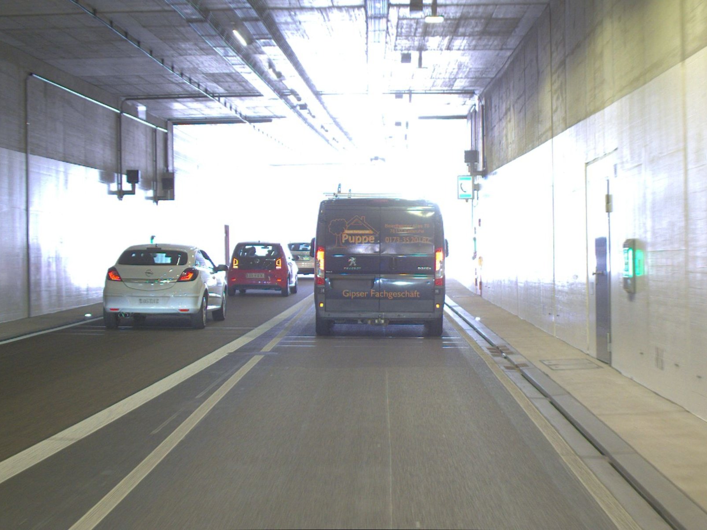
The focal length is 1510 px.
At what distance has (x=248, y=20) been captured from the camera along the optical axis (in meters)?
24.2

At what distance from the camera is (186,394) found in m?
15.3

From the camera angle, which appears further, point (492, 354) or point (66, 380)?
point (492, 354)

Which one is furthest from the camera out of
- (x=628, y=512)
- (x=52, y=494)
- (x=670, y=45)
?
(x=670, y=45)

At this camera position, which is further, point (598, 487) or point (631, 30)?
point (631, 30)

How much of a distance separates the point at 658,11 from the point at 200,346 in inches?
350

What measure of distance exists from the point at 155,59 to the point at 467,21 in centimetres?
729

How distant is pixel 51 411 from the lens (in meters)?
13.7

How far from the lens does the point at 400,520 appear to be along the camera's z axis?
27.9ft

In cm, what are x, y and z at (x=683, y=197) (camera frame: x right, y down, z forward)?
(300, -61, 1376)

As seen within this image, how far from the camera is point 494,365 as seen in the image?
61.3ft

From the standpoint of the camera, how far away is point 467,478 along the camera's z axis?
10.0 meters

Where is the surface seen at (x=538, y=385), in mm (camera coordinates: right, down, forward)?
(2006, 1299, 16424)

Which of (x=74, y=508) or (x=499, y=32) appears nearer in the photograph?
(x=74, y=508)

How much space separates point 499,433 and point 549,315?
13.5 m

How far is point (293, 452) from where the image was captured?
11.2 meters

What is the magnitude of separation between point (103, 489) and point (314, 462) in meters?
1.70

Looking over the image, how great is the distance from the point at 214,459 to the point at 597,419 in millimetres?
3917

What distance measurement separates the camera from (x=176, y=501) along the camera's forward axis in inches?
357

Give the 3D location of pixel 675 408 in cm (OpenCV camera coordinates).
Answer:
(288, 128, 1356)

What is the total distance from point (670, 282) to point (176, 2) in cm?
1043

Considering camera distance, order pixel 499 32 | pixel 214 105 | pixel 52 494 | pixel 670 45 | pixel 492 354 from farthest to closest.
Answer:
pixel 214 105 > pixel 499 32 > pixel 492 354 > pixel 670 45 > pixel 52 494

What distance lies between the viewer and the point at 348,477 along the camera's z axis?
33.3ft
